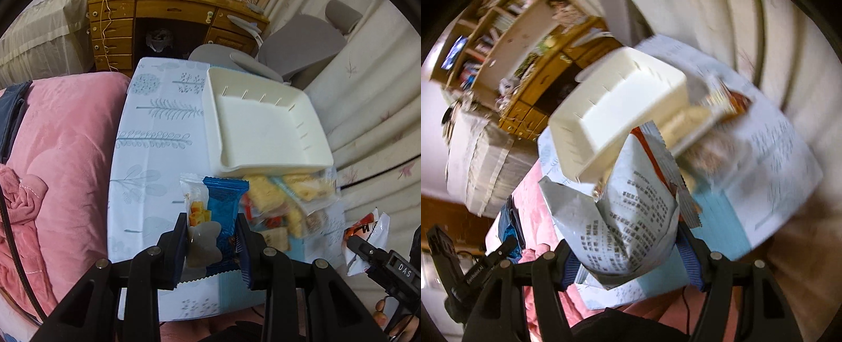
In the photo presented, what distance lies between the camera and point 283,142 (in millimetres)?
454

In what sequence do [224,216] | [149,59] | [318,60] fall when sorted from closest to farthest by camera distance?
[224,216] → [149,59] → [318,60]

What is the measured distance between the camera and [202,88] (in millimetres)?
439

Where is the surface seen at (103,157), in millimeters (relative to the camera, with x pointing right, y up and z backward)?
(-330, 43, -469)

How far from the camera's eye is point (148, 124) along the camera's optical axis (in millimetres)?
357

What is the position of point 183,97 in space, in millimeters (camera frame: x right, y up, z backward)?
(-67, 187, -410)

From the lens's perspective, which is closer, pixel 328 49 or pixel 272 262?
pixel 272 262

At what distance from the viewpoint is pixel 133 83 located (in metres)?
0.384

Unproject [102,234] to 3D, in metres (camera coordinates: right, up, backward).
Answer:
(-0.316, -0.183, -0.415)

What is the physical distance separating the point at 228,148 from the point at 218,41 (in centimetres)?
100.6

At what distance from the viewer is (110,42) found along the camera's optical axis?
825 mm

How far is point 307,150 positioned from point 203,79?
1.190 ft

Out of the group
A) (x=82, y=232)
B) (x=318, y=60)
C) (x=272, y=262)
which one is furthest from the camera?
(x=318, y=60)

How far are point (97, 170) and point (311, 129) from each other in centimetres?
64.2

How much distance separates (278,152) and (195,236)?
1.287 ft

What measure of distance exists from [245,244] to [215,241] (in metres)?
0.022

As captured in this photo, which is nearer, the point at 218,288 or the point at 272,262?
the point at 272,262

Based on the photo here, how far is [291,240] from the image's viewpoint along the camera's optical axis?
361mm

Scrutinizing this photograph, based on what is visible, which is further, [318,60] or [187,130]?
[318,60]

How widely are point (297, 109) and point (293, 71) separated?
273 mm

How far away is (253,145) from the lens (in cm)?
41.5

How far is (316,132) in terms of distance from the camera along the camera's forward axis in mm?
423

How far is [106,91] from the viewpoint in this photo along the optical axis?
494 millimetres
